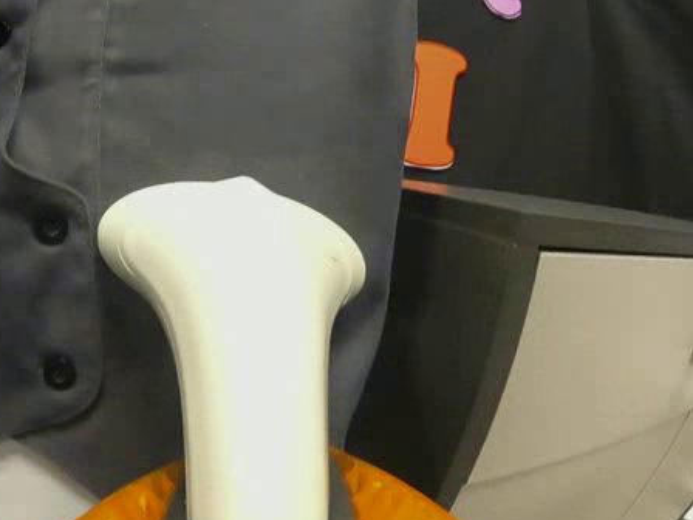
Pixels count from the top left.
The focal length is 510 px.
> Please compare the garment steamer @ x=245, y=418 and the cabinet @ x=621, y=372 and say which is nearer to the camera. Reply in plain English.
It's the garment steamer.
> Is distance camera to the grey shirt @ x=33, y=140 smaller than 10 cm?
Nope.
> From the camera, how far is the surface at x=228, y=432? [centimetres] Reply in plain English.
11.1 cm or so.
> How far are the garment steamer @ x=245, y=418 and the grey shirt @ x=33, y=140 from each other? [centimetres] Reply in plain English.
Estimated: 16.7 cm.
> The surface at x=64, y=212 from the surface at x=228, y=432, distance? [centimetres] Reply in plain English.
It's about 14.2 cm.
